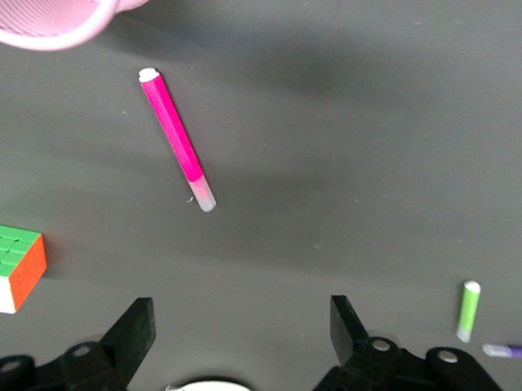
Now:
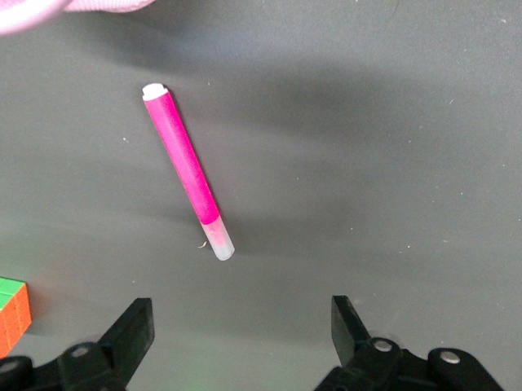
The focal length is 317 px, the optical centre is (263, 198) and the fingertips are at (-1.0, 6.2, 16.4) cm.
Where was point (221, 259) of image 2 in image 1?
[205, 211]
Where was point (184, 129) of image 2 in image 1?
[173, 105]
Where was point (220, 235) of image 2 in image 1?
[204, 190]
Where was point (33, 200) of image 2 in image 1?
[47, 163]
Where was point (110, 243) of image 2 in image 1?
[112, 199]
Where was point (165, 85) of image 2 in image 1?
[157, 70]
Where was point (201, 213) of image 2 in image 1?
[187, 173]
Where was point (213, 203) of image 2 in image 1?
[198, 165]
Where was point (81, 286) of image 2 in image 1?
[89, 236]
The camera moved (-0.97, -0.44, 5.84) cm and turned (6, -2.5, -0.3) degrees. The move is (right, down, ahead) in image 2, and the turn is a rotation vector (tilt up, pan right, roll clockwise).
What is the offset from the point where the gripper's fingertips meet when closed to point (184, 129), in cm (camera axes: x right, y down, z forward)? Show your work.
In image 1: (173, 105)
Lens distortion: small, but the shift is too small to rely on once the turn is undone
Depth by eye ≈ 19.7 cm
Right of the camera = (x − centre x) × depth / focal length = (184 − 263) × 19.7 / 317 = -4.9 cm
Down from the camera = (y − centre y) × depth / focal length = (129 − 198) × 19.7 / 317 = -4.3 cm
Offset = (right, down, depth) − fingertips = (-4.9, -4.3, 19.7) − (-1.0, 6.2, 16.4) = (-3.9, -10.5, 3.3) cm
Between the fingers? no
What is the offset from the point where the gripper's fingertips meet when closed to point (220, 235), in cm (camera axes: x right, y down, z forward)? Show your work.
In image 1: (204, 190)
Lens distortion: small
Corrected for the turn = (204, 190) rotated by (-6, 2.5, 0.3) degrees = (218, 223)
Parallax in y = 223 − 235 = -12 px
Pixels from centre = 223 − 198 = 25 px
Depth = (focal length × move down − pixels from centre × move ahead) / parallax = (317 × (-0.44) − 25 × 5.84) / (-12) = (-139.48 − 146) / (-12) = -285.48 / (-12) = 23.8 cm
Right of the camera = (x − centre x) × depth / focal length = (220 − 263) × 23.8 / 317 = -3.2 cm
Down from the camera = (y − centre y) × depth / focal length = (235 − 198) × 23.8 / 317 = 2.8 cm
Offset = (right, down, depth) − fingertips = (-3.2, 2.8, 23.8) − (-1.0, 6.2, 16.4) = (-2.2, -3.4, 7.4) cm
Between the fingers? no
